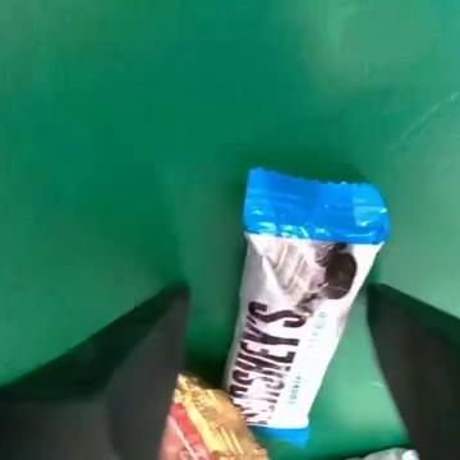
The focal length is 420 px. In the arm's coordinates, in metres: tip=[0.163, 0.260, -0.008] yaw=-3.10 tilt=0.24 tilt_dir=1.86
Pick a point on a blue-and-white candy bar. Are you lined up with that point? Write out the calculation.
Blue-and-white candy bar: at (299, 313)
Spot straight below the gripper: (284, 303)
Gap right in the picture: about 0.002 m
Gap up in the picture: about 0.008 m, ignoring height (the point only appears below the landing spot because of the viewpoint)
Picture right, in the arm's axes = (cos(yaw), sin(yaw)) = (cos(-3.10), sin(-3.10)) = (-0.999, -0.042)
Picture up, in the arm's axes = (-sin(yaw), cos(yaw)) = (0.042, -0.999)
Move = gap right * picture right + gap up * picture up = 0.002 * (-0.999, -0.042) + 0.008 * (0.042, -0.999) = (-0.002, -0.008) m
New position = tip + move = (0.163, 0.260) + (-0.002, -0.008) = (0.161, 0.252) m
Distance to move = sqrt((-0.002)^2 + (-0.008)^2) = 0.008 m
Lined up (within 0.02 m)? 0.008 < 0.02, so yes
